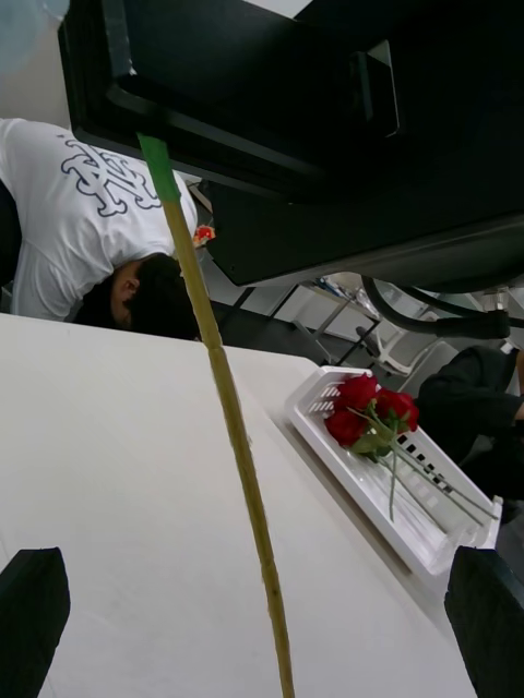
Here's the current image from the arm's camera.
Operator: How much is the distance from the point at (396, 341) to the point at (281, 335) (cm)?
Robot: 96.0 centimeters
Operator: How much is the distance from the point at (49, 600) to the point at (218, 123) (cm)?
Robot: 10.9 centimeters
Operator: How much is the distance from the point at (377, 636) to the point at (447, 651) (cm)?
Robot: 14.0 centimeters
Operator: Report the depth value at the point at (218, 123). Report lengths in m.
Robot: 0.079 meters
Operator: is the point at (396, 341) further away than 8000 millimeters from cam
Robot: nope
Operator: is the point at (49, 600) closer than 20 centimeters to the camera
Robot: yep
